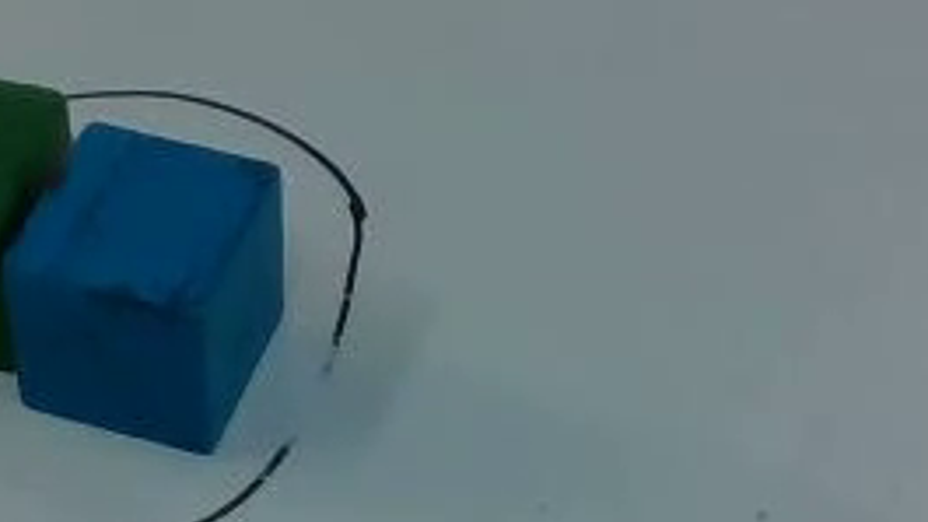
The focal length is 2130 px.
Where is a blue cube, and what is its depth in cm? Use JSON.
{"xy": [148, 257], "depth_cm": 46.2}
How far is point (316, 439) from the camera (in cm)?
49.3
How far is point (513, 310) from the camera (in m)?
0.517
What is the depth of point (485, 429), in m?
0.492
